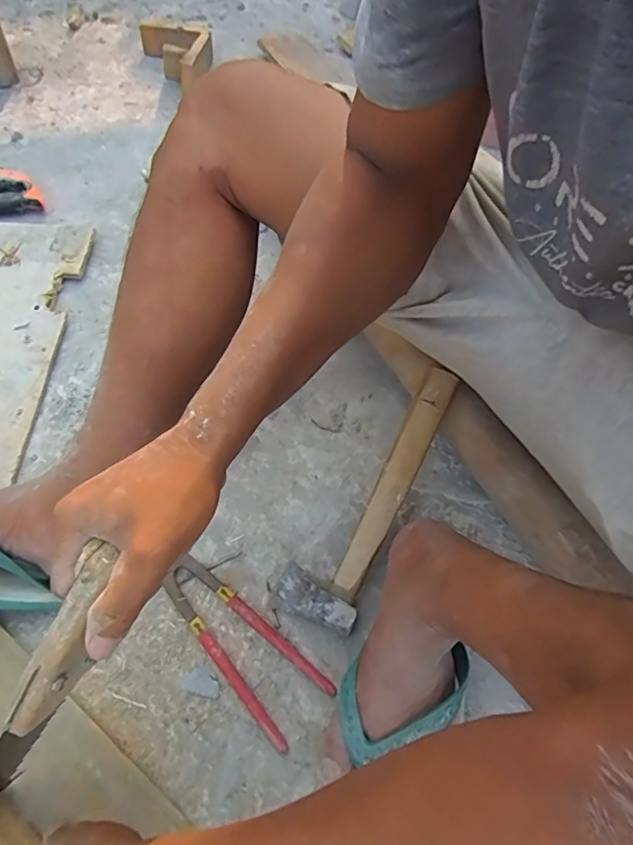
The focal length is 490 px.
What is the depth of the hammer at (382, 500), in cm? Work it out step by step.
Edges: (431, 368), (319, 624)
True size across the view ≈ 30.8 cm
Size in the image = √((431 - 319)² + (624 - 368)²) = 279 px
Depth = focal length × true size / size in the image = 490 × 30.8 / 279 = 54.1 cm
